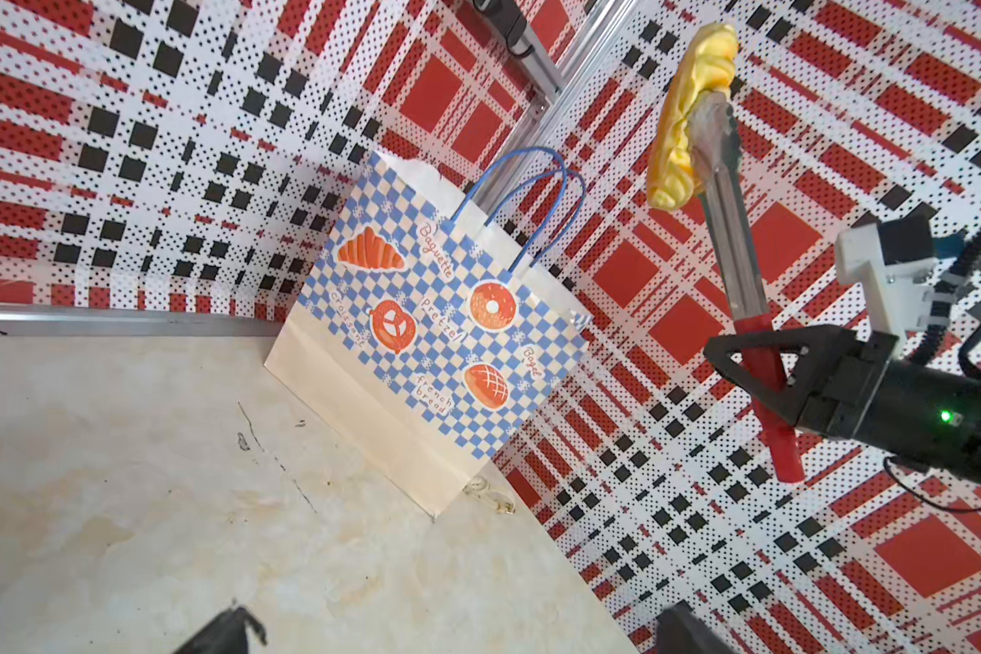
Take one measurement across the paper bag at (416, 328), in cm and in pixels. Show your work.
True size ≈ 27.5 cm
Edge pixels: (325, 246), (522, 424)
Size in the image = √((522 - 325)² + (424 - 246)²) = 266 px
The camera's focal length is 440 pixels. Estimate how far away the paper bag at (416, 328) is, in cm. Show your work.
Distance = focal length · true size / size in the image = 440 · 27.5 / 266 = 45.5 cm
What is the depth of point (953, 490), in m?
0.494
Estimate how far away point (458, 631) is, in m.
0.454
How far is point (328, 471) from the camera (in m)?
0.493
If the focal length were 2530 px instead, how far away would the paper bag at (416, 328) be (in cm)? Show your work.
Distance = focal length · true size / size in the image = 2530 · 27.5 / 266 = 261.6 cm
